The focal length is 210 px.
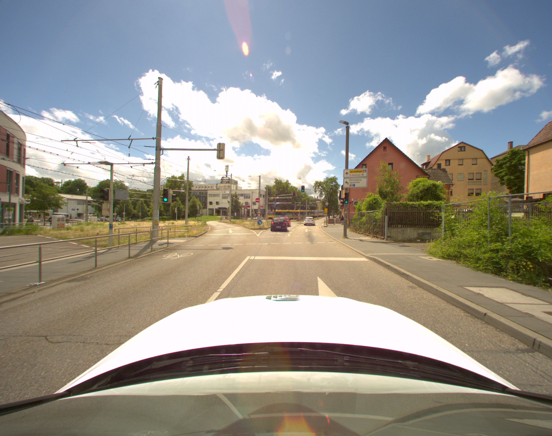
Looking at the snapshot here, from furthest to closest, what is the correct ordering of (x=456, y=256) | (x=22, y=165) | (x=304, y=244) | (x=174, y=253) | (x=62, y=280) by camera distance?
(x=22, y=165) → (x=304, y=244) → (x=174, y=253) → (x=456, y=256) → (x=62, y=280)

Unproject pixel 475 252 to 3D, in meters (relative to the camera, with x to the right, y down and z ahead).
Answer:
(5.46, 0.99, 5.76)

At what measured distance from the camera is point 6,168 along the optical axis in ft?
75.5

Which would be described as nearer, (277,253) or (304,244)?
(277,253)

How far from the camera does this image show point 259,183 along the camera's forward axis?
1054 inches

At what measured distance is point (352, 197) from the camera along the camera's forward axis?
26857 mm

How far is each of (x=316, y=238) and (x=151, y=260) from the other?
10517 mm

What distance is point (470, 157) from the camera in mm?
41199

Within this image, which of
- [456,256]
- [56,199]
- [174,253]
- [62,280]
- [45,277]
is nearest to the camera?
[62,280]

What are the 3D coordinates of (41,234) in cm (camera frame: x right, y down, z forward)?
(-1829, 137, 1584)

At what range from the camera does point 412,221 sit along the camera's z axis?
13.0 meters

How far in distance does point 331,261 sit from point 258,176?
21192 mm

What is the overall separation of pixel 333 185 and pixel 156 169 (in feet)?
160

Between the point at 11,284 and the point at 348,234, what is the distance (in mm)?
17060

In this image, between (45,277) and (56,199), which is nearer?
(45,277)

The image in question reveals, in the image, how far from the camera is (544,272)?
14.4 feet

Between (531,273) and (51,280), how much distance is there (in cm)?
1091

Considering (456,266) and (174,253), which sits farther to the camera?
(174,253)

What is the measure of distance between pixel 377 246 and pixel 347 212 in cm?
1713

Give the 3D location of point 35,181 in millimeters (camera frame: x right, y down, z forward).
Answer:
(-44868, -6397, 37989)

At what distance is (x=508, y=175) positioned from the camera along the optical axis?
32.1 m

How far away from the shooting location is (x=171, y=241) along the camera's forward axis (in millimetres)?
12483

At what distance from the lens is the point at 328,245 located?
35.8 feet
